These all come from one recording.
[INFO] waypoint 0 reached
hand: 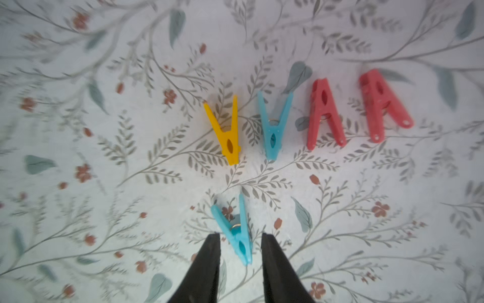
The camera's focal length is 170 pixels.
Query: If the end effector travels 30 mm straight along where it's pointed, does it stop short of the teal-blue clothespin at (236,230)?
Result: Yep.
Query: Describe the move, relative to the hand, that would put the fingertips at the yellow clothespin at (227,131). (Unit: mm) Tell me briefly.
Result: Should be 12 mm to the left, 32 mm up and 83 mm forward.
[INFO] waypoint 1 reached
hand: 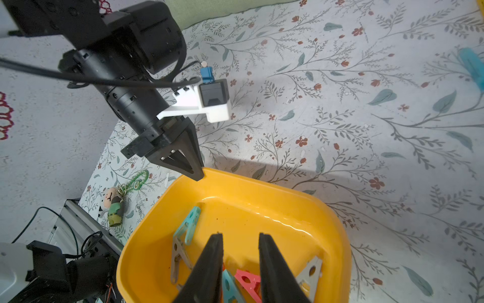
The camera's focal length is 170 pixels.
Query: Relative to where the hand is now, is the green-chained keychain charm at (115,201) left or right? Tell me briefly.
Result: Confirmed: left.
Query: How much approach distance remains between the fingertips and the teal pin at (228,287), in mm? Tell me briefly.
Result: That'd be 63 mm.
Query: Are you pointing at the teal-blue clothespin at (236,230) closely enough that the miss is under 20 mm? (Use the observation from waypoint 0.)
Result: Nope.
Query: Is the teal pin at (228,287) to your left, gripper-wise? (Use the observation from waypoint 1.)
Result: Yep.
